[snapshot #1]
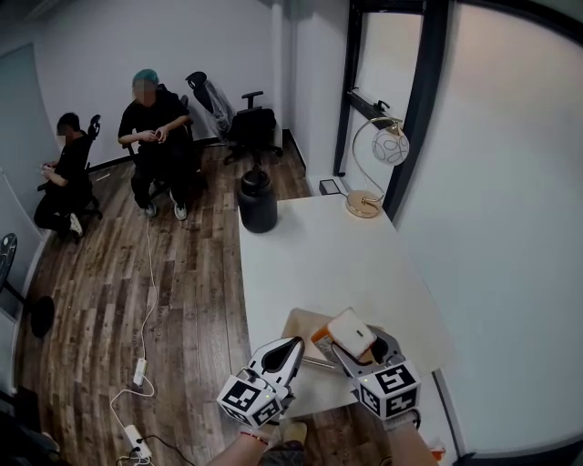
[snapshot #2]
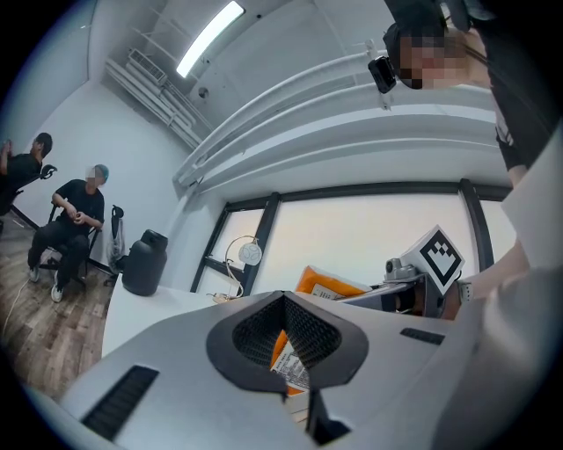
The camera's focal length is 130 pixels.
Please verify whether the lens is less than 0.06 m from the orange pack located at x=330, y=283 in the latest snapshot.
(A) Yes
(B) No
B
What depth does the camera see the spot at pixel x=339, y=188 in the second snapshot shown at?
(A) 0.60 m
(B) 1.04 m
B
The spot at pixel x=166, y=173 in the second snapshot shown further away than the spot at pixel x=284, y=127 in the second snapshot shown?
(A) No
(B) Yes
B
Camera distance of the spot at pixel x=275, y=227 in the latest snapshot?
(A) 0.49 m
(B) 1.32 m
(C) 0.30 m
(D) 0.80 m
B
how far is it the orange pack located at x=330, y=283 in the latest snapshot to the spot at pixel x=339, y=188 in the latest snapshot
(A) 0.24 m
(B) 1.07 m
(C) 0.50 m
B
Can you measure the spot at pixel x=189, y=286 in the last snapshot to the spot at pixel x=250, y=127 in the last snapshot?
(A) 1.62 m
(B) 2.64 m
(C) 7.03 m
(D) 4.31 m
B
